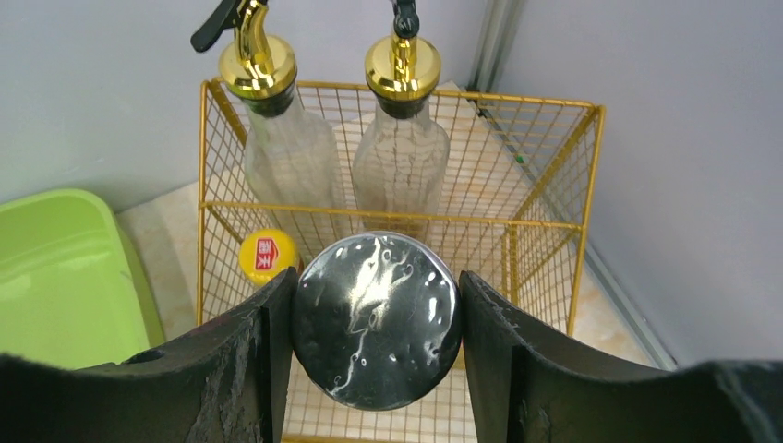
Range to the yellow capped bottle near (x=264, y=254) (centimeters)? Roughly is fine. 22
